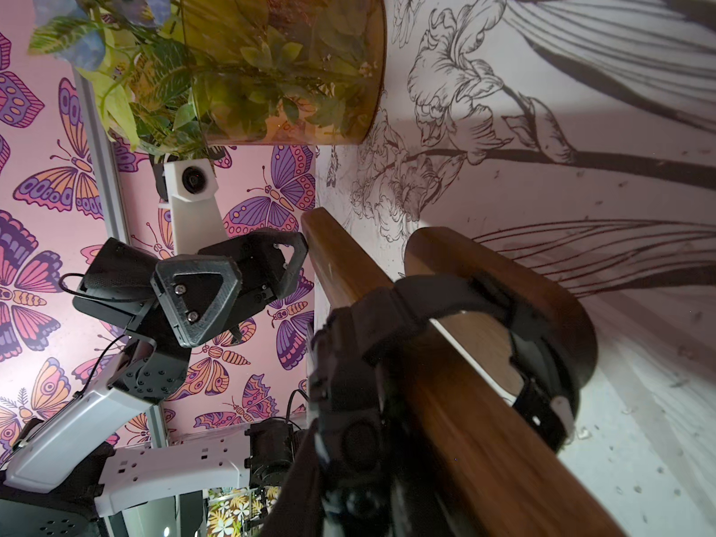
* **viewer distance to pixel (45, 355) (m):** 0.64
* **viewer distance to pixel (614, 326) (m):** 0.11
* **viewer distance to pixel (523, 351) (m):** 0.11
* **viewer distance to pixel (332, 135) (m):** 0.33
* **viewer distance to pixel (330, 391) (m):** 0.07
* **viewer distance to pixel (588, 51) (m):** 0.11
